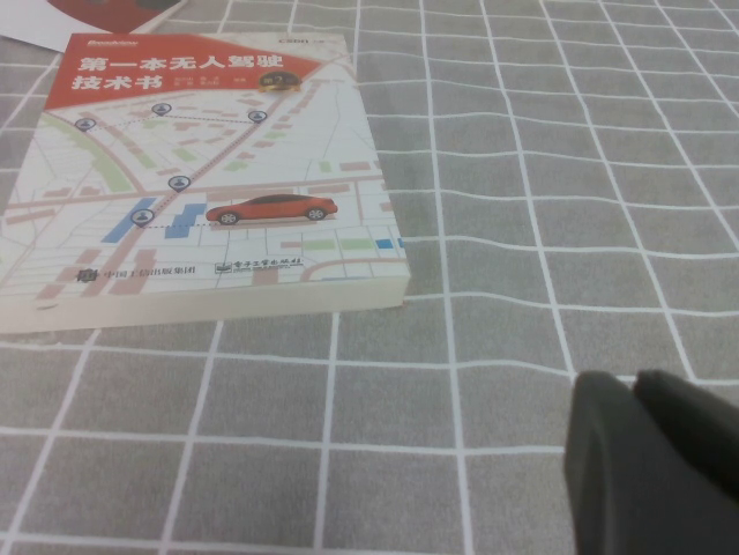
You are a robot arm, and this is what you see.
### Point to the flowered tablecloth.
I don't see any flowered tablecloth in this image.

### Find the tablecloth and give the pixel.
(520, 231)

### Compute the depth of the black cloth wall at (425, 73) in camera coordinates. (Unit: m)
No black cloth wall in view, so I can't say.

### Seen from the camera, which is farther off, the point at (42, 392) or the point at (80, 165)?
the point at (80, 165)

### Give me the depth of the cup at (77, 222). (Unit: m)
I can't tell, because I don't see any cup.

